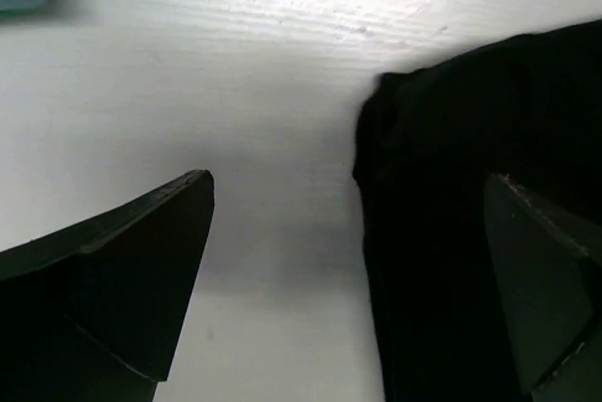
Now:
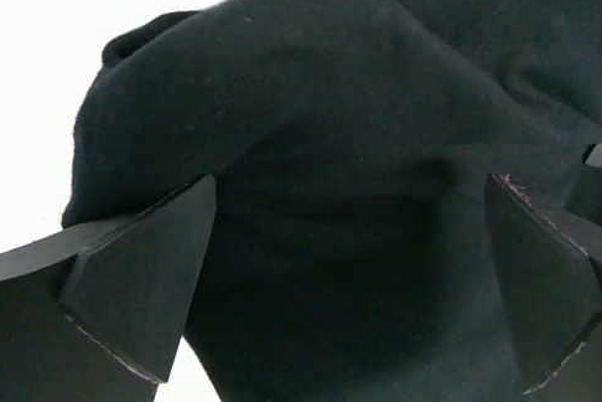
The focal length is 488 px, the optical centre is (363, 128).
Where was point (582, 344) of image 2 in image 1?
on the gripper
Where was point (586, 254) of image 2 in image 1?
on the gripper
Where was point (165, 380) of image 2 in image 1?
on the gripper
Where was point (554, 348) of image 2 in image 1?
on the gripper
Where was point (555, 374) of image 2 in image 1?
on the gripper
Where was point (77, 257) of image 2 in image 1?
on the gripper
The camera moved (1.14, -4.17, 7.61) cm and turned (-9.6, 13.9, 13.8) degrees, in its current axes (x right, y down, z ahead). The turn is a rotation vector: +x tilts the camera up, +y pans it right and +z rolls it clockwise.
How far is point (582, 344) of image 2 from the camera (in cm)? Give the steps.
Match in image 1: it moves with the camera, so can't triangulate
Estimated depth ≈ 8.1 cm
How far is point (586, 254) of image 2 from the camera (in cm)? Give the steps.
Match in image 1: it moves with the camera, so can't triangulate
Estimated depth ≈ 8.3 cm
